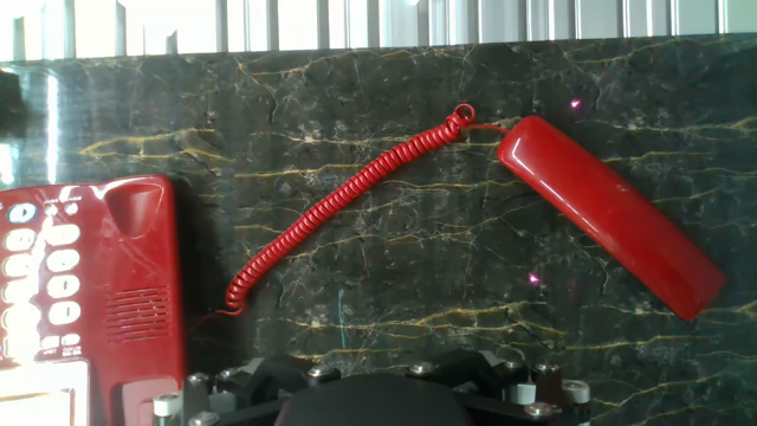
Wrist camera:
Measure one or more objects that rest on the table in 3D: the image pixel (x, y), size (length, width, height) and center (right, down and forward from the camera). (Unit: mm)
- red telephone handset: [577, 184]; [196, 48, 39]; [176, 3, 411] mm
- red coiled cord: [464, 116]; [254, 38, 21]; [-21, -4, 417] mm

